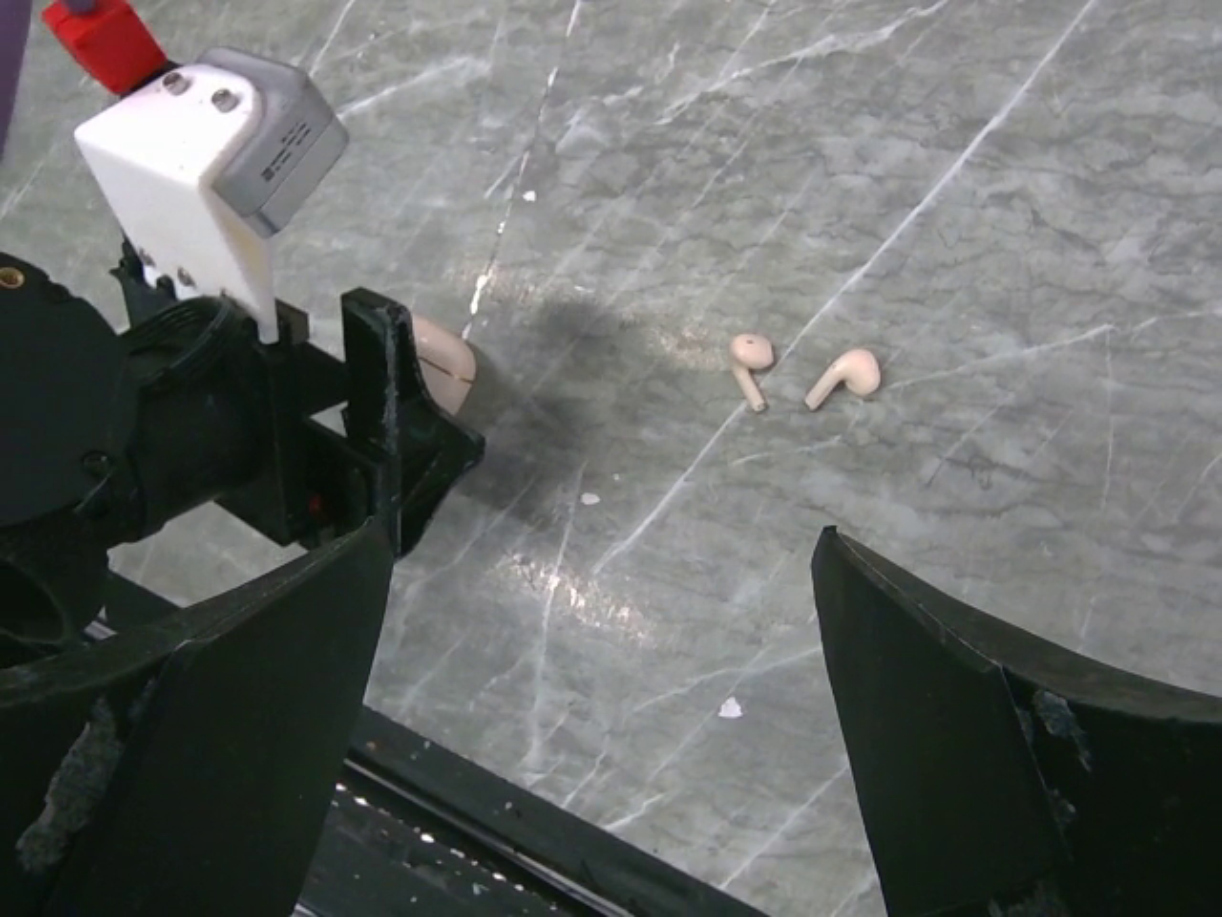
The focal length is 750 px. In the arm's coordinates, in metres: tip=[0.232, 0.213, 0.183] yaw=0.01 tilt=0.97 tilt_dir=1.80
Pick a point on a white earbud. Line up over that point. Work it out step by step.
White earbud: at (854, 367)
Spot straight below the gripper: (744, 522)
Offset right in the image ≈ 0.046 m
Offset up in the image ≈ 0.062 m
Image right, in the arm's axes = (cos(yaw), sin(yaw)) = (cos(0.01), sin(0.01)) = (1.000, 0.010)
Image up, in the arm's axes = (-sin(yaw), cos(yaw)) = (-0.010, 1.000)
Move = offset right × image right + offset up × image up = 0.046 × (1.000, 0.010) + 0.062 × (-0.010, 1.000) = (0.045, 0.062) m
New position = tip + move = (0.232, 0.213) + (0.045, 0.062) = (0.277, 0.275) m
Length of the move = √(0.045² + 0.062²) = 0.077 m
Lined up already (within 0.02 m)? 0.077 ≥ 0.02, so no
